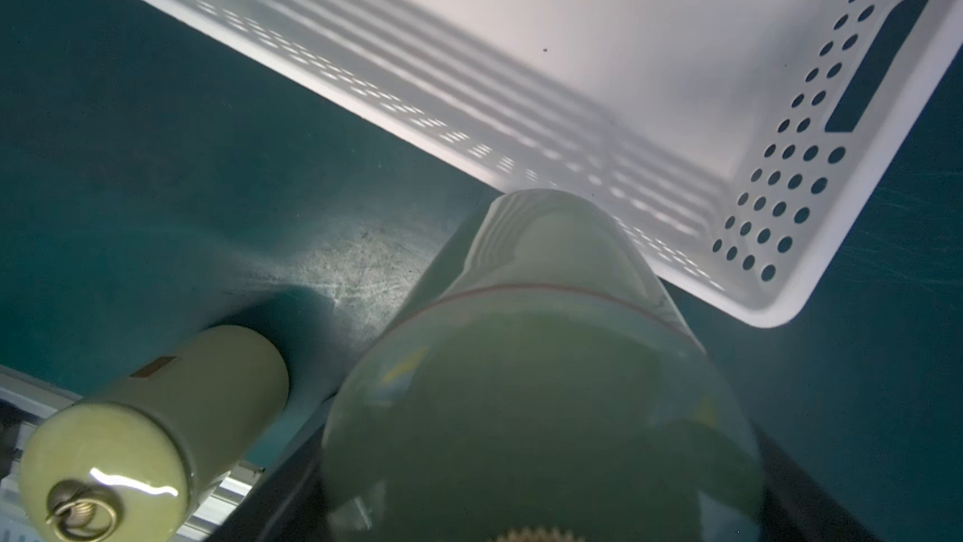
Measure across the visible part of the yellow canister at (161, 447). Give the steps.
Actual span ≈ 7.2 cm
Opposite edges: (123, 378), (196, 510)
Span in pixels = √((196 − 123)² + (510 − 378)²) = 151 px
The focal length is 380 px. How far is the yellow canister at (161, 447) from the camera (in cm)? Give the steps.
Distance from the camera = focal length × actual span ÷ span in pixels = 380 × 7.2 ÷ 151 = 18.1 cm
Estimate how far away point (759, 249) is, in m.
0.20
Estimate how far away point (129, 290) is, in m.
0.26
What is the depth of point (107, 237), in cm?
25.0
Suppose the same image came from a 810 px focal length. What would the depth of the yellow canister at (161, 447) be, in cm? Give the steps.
Distance from the camera = focal length × actual span ÷ span in pixels = 810 × 7.2 ÷ 151 = 38.6 cm
